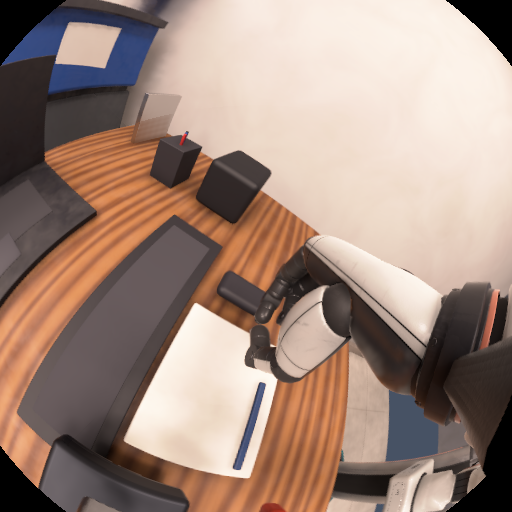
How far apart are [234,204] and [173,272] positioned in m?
0.220

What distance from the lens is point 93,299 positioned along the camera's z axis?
198 millimetres

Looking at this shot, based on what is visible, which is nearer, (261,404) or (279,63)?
(261,404)

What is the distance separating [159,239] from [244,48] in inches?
34.70

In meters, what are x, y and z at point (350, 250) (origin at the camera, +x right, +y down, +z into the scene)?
(0.060, -0.003, 0.111)

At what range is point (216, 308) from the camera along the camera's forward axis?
1.054ft

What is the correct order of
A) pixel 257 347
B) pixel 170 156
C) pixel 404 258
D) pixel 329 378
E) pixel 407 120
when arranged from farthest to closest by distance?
pixel 404 258
pixel 407 120
pixel 170 156
pixel 329 378
pixel 257 347

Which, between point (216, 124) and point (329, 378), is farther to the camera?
point (216, 124)

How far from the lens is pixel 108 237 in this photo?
0.275 meters

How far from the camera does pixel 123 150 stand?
42.8cm

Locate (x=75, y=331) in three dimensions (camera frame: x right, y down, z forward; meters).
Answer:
(-0.237, 0.099, 0.158)

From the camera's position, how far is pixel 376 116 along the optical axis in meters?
0.537

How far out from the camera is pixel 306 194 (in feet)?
2.801

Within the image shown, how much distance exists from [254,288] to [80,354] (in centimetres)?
31.3

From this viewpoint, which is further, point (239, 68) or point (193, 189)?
point (239, 68)

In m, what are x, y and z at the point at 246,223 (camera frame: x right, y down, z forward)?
(-0.026, -0.089, 0.522)

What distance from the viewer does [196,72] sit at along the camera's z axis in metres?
0.573

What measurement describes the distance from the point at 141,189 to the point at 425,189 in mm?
1137

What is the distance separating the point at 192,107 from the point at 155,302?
2.999ft

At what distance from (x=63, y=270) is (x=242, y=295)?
0.318 metres

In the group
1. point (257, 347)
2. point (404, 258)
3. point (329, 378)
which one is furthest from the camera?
point (404, 258)

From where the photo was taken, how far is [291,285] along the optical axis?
0.221m

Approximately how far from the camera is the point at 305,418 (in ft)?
0.848
